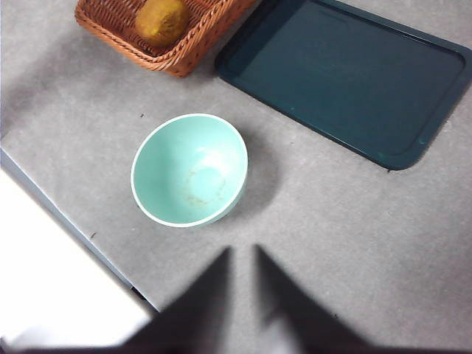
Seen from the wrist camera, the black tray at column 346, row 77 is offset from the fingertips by 120 millimetres to the right.
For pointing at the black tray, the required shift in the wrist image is up.
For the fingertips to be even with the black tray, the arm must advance 293 millimetres.
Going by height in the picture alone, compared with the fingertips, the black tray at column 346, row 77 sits higher.
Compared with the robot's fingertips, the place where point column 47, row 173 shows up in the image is higher.
